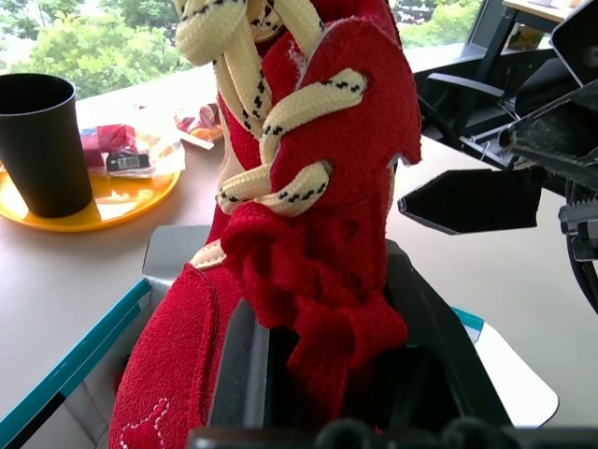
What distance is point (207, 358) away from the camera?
7.8 centimetres

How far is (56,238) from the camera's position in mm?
363

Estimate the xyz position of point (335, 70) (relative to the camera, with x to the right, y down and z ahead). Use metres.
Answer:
(0.006, -0.026, 0.061)

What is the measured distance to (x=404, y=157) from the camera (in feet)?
0.221

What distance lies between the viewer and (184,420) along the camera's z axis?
0.075m

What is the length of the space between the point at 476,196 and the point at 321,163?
112 mm

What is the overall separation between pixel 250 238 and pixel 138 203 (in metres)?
0.394

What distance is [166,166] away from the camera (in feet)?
1.471

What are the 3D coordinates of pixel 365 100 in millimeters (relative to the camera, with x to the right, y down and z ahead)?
(11, -21, 62)

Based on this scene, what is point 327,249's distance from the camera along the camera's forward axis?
6.4 cm

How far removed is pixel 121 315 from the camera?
21.6 cm

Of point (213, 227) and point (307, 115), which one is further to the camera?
point (213, 227)

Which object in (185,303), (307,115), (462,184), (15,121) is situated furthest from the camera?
(15,121)

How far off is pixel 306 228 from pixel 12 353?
0.965ft

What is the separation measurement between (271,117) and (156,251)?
0.205 m

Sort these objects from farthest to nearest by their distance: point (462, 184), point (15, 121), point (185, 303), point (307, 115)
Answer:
point (15, 121), point (462, 184), point (185, 303), point (307, 115)

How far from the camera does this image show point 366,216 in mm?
65

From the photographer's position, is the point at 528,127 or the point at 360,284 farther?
the point at 528,127

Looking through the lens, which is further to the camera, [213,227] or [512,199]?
[512,199]

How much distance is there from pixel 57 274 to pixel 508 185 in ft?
1.175

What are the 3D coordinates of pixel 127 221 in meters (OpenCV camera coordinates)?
(-0.185, -0.005, 0.395)

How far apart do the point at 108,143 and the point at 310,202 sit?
45.9 centimetres

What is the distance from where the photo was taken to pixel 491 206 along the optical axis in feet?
0.498
